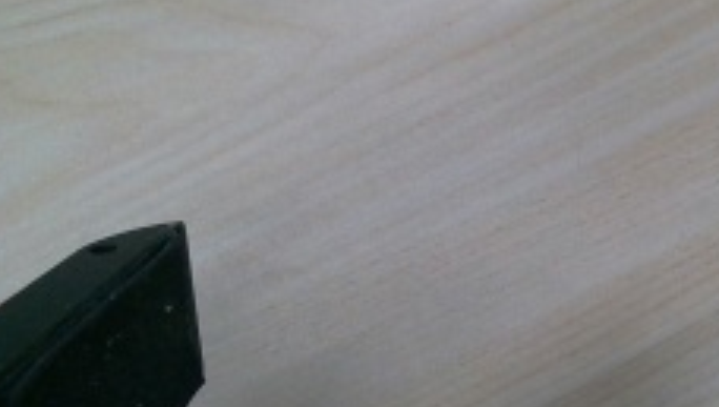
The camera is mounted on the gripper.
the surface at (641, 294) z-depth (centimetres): 12.2
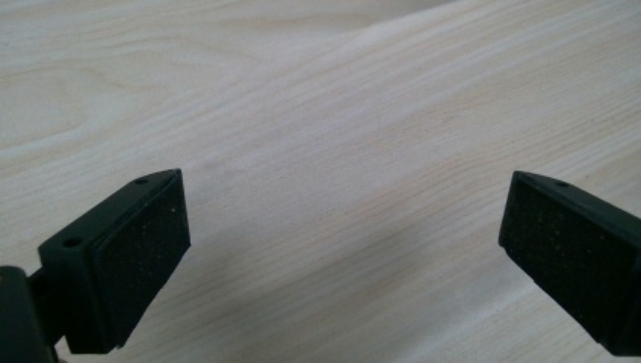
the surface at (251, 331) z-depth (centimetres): 10.8
